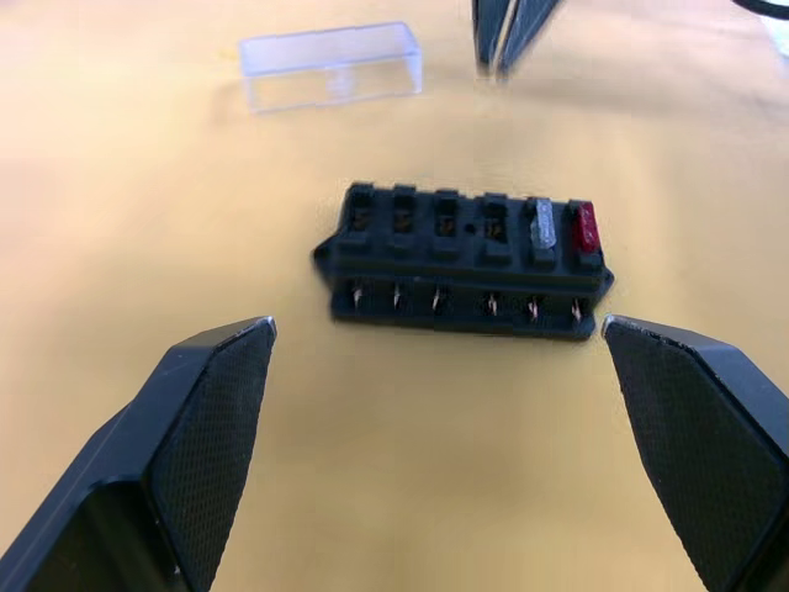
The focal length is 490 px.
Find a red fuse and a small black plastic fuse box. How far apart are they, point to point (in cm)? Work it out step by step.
Red fuse: pixel (584, 231), depth ≈ 16.3 cm
Small black plastic fuse box: pixel (439, 259), depth ≈ 16.3 cm
Difference in the image plane ≈ 5.0 cm
Depth difference = 16.3 - 16.3 = 0.0 cm
Total distance = √(difference in the image plane² + depth difference²) = √(5.0² + 0.0²) = 5.0 cm
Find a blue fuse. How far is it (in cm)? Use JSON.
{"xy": [544, 231], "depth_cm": 16.4}
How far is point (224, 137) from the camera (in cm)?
23.1
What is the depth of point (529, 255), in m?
0.164
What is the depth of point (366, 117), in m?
0.242
